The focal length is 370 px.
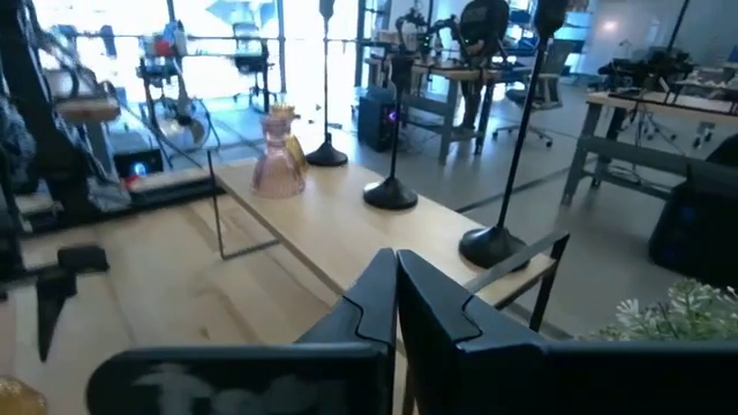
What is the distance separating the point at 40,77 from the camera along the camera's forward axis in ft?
1.789

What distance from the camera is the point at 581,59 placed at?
13.301 ft

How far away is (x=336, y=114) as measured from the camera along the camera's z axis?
158.92 inches

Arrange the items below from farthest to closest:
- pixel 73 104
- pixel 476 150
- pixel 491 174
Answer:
pixel 476 150 → pixel 491 174 → pixel 73 104

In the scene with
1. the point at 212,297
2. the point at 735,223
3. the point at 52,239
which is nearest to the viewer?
the point at 212,297

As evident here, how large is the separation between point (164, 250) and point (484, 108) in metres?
3.622

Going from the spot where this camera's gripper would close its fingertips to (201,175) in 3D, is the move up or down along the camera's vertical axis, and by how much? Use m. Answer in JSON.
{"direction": "up", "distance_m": 0.093}

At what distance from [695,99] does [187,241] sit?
292.0 centimetres

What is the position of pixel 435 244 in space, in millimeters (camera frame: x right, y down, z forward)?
(70, 38, 385)

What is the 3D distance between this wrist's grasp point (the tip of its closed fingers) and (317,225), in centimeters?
30.7

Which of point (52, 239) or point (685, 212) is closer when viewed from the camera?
point (52, 239)

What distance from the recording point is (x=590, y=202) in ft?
9.621

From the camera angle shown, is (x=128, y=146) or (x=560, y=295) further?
(x=128, y=146)

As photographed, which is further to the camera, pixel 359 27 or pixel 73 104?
pixel 359 27

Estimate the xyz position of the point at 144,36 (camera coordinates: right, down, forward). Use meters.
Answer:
(-2.109, -1.632, 3.530)

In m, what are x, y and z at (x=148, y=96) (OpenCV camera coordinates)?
(-1.943, -0.994, 3.311)

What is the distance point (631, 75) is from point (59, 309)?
320.4cm

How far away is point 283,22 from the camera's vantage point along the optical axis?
415.3cm

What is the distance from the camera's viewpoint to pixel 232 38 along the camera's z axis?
3.937m

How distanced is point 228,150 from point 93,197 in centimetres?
284.0

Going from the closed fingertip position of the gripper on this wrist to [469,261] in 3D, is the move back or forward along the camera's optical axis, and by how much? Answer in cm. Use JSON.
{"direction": "forward", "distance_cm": 24.9}

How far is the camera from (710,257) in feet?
6.464

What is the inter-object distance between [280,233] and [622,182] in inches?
119.33

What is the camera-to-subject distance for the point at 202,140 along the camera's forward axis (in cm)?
340.7

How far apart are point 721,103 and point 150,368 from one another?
120.73 inches

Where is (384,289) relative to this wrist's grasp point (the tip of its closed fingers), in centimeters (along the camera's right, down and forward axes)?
(-0.7, -0.1, -3.1)

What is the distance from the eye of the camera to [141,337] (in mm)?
443
